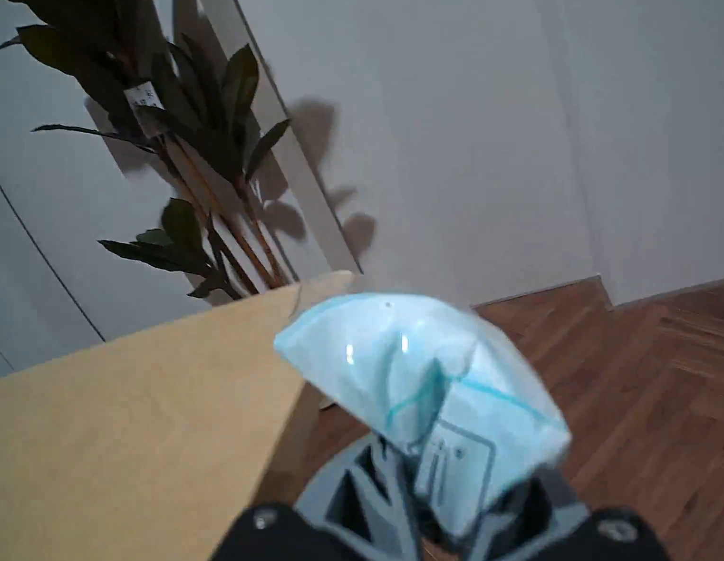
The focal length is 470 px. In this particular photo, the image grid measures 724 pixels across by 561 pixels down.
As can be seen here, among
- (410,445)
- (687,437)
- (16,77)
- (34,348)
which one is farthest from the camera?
(34,348)

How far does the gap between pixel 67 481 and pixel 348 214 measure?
1374mm

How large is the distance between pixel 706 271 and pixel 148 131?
1549 millimetres

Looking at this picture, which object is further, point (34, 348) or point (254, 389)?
point (34, 348)

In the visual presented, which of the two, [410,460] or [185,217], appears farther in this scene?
[185,217]

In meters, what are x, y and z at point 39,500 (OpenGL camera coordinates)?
(-0.183, -0.120, -0.243)

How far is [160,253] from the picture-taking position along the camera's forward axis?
4.172 ft

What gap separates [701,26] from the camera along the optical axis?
895 millimetres

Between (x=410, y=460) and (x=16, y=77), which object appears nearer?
(x=410, y=460)

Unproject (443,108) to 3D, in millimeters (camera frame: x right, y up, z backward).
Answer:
(226, 503, -1327)

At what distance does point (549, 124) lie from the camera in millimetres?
1266

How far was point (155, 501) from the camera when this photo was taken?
0.200 metres

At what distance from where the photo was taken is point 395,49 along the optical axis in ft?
4.218

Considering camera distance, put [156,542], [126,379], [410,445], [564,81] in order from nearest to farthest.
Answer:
1. [410,445]
2. [156,542]
3. [126,379]
4. [564,81]

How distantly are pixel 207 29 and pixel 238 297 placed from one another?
719 millimetres

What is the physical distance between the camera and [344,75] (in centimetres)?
135.5

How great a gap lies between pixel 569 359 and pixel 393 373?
1230 millimetres

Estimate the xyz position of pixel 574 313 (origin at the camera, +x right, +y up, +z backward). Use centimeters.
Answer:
(64.6, -9.8, -134.3)

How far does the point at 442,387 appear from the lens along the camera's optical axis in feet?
0.316

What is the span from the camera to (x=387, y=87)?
4.403 ft

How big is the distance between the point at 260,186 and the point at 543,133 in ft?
2.735

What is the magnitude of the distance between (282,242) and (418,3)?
779 millimetres

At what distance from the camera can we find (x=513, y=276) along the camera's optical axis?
1.534m
